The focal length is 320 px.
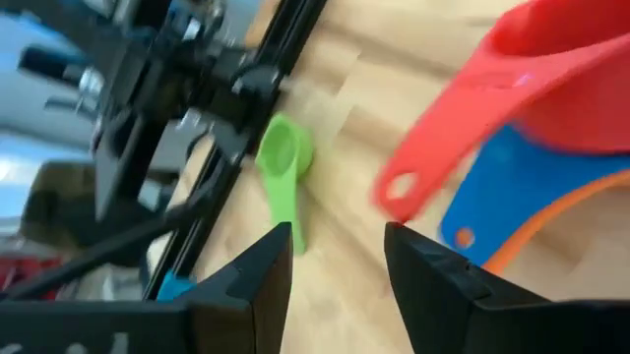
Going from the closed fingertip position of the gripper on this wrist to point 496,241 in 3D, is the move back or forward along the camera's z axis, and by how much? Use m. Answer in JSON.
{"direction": "forward", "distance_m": 0.027}

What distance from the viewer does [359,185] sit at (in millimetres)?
271

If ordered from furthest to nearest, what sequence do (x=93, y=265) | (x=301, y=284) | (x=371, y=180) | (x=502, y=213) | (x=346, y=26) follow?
(x=93, y=265) → (x=346, y=26) → (x=301, y=284) → (x=371, y=180) → (x=502, y=213)

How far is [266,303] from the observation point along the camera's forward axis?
0.07 metres

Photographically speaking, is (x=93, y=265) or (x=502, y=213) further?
(x=93, y=265)

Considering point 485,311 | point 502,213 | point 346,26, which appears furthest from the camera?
point 346,26

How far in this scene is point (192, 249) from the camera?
0.45m

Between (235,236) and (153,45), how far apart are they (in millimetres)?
229

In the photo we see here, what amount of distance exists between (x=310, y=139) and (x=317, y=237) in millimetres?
102

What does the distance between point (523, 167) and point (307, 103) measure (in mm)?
253

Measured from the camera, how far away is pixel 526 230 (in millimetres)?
129

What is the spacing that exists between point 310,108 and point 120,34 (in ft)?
0.65

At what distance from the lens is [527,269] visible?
17.1 cm

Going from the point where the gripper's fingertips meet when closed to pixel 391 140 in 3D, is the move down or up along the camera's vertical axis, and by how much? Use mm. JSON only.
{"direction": "up", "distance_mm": 50}

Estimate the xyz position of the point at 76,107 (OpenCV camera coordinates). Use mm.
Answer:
(-3475, -1056, 4656)

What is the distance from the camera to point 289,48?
0.39 meters

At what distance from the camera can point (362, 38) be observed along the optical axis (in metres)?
0.31

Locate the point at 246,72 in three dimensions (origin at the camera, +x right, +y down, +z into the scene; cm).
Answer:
(-8.0, -13.1, 38.9)

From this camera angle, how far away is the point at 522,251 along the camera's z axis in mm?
174

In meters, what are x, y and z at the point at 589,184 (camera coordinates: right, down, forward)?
(0.102, 0.002, 0.116)

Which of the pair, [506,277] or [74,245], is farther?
[74,245]

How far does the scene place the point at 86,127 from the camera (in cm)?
483.1

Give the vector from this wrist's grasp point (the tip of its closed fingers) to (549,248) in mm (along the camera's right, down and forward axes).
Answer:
(114, 18, 56)

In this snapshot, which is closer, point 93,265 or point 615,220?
point 615,220

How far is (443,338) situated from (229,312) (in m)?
0.05

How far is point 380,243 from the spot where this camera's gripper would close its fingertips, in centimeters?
14.3

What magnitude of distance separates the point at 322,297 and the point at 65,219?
1.82m
